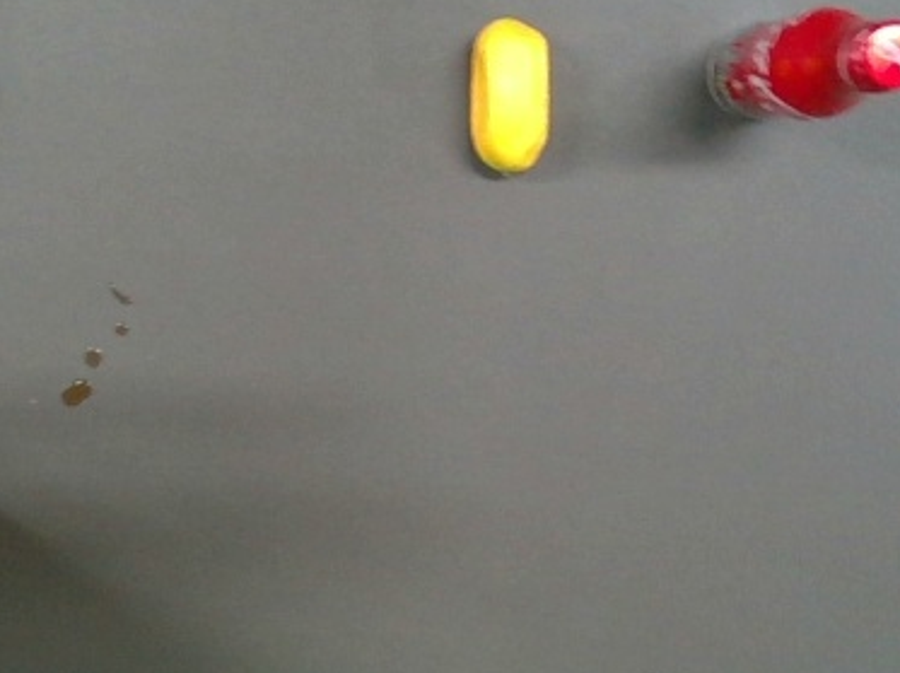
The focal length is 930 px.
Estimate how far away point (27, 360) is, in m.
0.594
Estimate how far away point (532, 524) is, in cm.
61.9
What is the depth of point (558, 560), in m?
0.626
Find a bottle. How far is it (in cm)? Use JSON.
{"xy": [799, 68], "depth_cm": 41.5}
